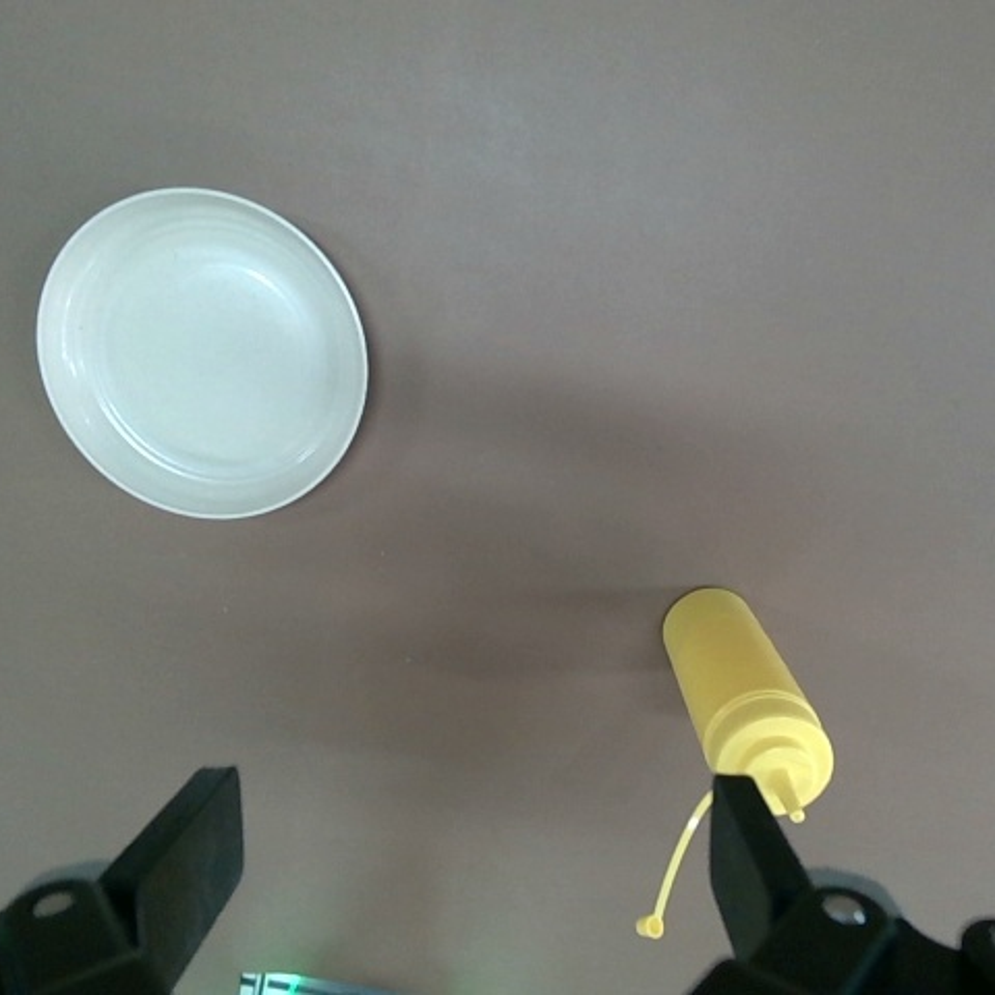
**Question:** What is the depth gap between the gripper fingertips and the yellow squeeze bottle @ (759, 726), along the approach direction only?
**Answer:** Estimated 0.232 m.

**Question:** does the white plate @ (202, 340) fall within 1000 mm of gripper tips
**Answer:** Yes

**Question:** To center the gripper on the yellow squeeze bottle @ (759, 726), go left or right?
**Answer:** Right, judging by the image.

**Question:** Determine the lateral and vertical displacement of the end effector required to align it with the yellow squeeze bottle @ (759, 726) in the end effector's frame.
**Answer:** The gripper should go 0.126 m right and 0.082 m down.

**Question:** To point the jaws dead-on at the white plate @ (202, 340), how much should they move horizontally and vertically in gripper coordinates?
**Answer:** The alignment correction needed for the white plate @ (202, 340) in the gripper's own frame is 0.193 m left and 0.120 m up.

